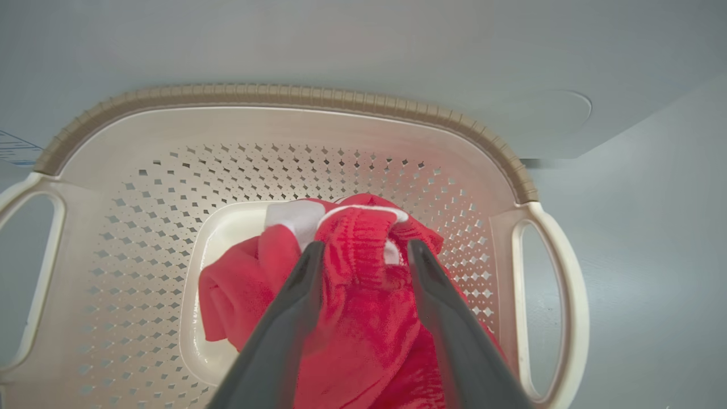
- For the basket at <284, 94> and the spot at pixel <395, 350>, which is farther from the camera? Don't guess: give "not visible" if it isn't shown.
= basket at <284, 94>
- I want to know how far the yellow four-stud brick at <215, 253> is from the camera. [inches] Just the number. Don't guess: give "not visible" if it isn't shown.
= not visible
